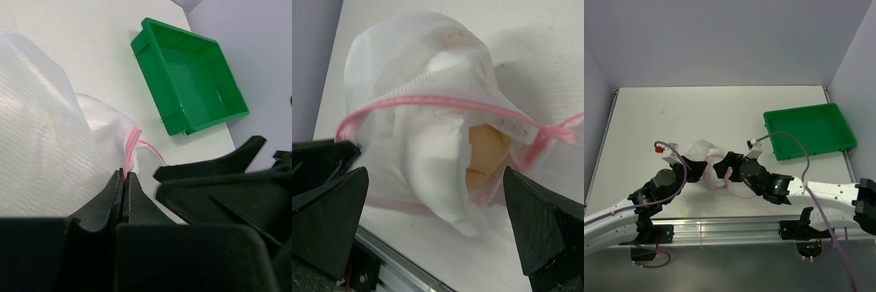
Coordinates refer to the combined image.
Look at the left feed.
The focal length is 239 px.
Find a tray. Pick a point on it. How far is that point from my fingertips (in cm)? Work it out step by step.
Where the fingertips would meet: pixel (126, 176), depth: about 14.9 cm
Tray: pixel (188, 76), depth: about 64.6 cm
Forward = object depth - fingertip depth = 64.6 - 14.9 = 49.7 cm
Right of the fingertips: about 15.0 cm
Down from the fingertips: about -21.1 cm
Total distance = sqrt(forward^2 + right^2 + down^2) = sqrt(49.7^2 + 15.0^2 + (-21.1)^2) = 56.0 cm
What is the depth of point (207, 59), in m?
0.742
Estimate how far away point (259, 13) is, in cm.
68.2
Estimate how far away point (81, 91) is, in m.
0.372
